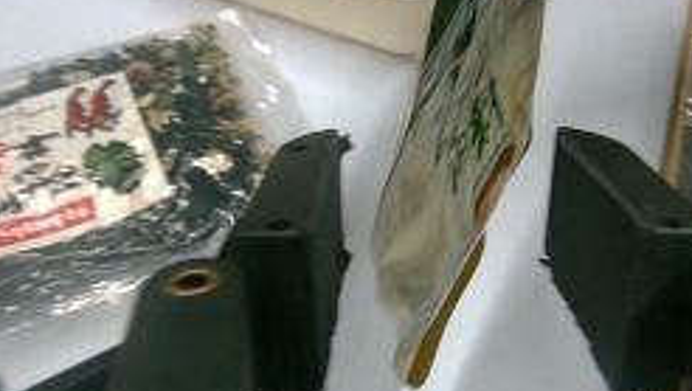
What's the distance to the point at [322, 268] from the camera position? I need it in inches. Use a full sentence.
Seen from the camera, the point at [322, 268] lies at a depth of 3.4 in.
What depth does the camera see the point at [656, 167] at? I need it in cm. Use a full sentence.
From where the picture was taken, the point at [656, 167] is about 34.1 cm away.
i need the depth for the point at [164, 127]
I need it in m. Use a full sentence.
Along the camera's viewing axis, the point at [164, 127] is 0.324 m out.
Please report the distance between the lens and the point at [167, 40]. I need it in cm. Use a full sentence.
In this image, the depth of the point at [167, 40] is roughly 38.3 cm.
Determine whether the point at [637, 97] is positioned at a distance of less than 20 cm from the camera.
no
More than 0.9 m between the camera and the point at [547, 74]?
no
